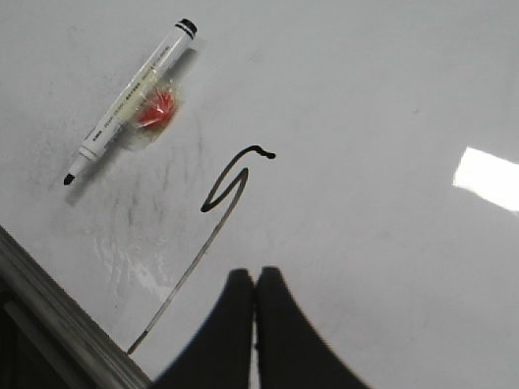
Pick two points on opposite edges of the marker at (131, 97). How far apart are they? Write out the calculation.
True size ≈ 14.5 cm
Edges: (64, 184), (191, 23)
Size in pixels = √((191 − 64)² + (184 − 23)²) = 205 px
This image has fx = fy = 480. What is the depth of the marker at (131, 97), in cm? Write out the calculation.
Depth = focal length × true size ÷ size in pixels = 480 × 14.5 ÷ 205 = 34.0 cm
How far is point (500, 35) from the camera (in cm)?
28.4
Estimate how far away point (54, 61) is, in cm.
40.9
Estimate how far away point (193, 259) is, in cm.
28.4
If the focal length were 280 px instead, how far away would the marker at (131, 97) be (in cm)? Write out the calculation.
Depth = focal length × true size ÷ size in pixels = 280 × 14.5 ÷ 205 = 19.8 cm
